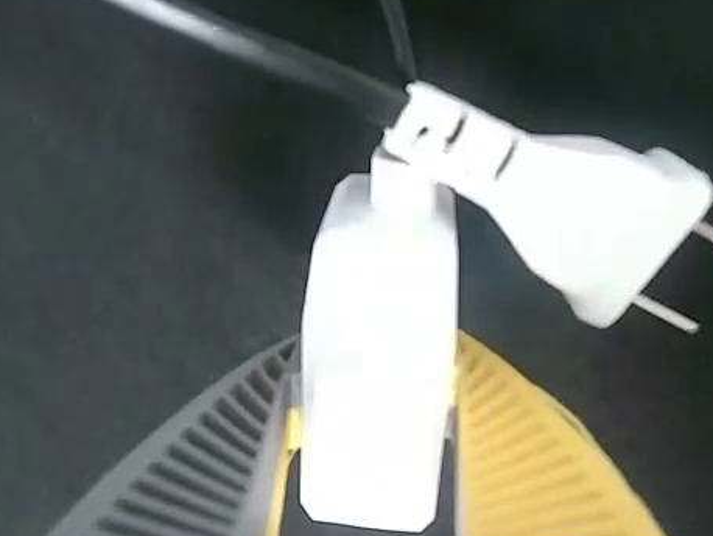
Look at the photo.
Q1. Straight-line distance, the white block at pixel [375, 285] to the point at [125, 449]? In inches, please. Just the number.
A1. 3.3

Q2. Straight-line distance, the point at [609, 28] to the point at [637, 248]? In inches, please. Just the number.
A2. 1.5

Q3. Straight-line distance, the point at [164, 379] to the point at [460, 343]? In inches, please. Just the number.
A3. 2.4

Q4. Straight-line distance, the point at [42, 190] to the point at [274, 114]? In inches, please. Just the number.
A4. 1.7

